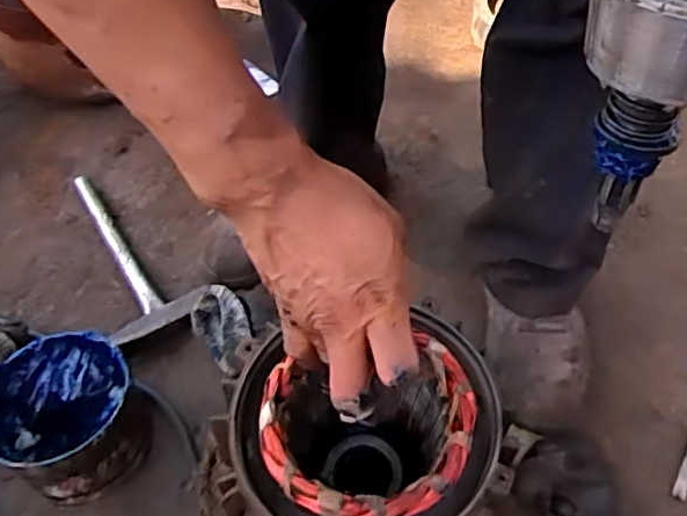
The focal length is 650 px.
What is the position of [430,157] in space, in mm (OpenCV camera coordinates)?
(122, -141, 895)

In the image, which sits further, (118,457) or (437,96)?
(437,96)

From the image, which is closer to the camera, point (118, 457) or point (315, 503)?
point (315, 503)

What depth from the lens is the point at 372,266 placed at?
36.7cm

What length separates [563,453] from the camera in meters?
0.615

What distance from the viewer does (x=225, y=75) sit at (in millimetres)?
327

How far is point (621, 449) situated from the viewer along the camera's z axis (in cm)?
66.1

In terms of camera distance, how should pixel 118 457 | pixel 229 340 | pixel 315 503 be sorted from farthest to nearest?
pixel 229 340, pixel 118 457, pixel 315 503

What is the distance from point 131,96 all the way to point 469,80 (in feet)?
2.543

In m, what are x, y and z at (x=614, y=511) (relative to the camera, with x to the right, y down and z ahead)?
(0.256, 0.237, 0.616)

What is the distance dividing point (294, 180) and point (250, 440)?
0.195 m

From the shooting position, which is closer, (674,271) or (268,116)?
(268,116)

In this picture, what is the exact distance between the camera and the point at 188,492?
652mm

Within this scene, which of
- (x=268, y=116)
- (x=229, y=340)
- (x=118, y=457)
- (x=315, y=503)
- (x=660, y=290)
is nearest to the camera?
(x=268, y=116)

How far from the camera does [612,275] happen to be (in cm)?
79.9

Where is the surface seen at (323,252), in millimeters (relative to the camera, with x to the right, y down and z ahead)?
(-10, -4, 365)

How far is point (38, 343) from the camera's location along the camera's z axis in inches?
25.48

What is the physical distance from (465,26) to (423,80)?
165mm

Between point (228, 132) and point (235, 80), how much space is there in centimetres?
2.6

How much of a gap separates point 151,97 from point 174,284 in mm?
497

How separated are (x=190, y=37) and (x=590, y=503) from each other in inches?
21.24

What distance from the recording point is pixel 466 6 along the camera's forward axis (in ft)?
3.753

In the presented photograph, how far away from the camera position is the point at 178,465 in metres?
0.673
